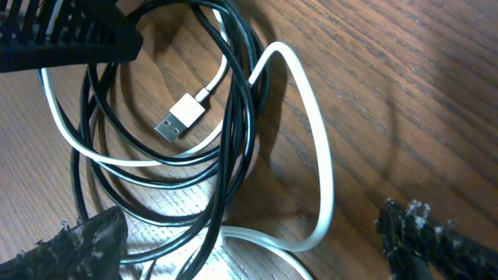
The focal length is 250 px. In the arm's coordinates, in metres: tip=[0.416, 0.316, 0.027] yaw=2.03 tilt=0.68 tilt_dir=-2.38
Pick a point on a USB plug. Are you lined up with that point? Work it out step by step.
USB plug: at (187, 110)
Where the gripper would land if it went straight down: (261, 223)
Offset right in the image ~ -0.040 m
Offset up in the image ~ 0.060 m
Image right, in the arm's axes = (cos(yaw), sin(yaw)) = (cos(2.03), sin(2.03)) = (-0.443, 0.896)
Image up, in the arm's axes = (-sin(yaw), cos(yaw)) = (-0.896, -0.443)
Move = offset right * image right + offset up * image up = -0.040 * (-0.443, 0.896) + 0.060 * (-0.896, -0.443) = (-0.036, -0.062) m
Goal = tip + move = (0.416, 0.316) + (-0.036, -0.062) = (0.380, 0.254) m
Distance to move = sqrt((-0.036)**2 + (-0.062)**2) = 0.072 m
Lined up (within 0.02 m)? 0.072 >= 0.02, so no
